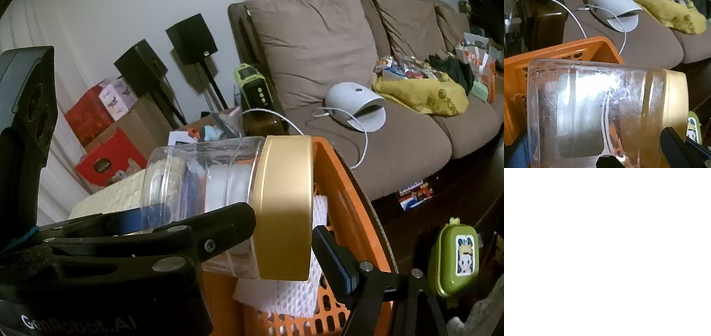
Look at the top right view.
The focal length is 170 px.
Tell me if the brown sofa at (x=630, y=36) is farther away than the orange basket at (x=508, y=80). Yes
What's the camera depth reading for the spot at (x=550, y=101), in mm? ~93 millimeters
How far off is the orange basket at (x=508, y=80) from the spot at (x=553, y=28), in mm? ~151 millimeters
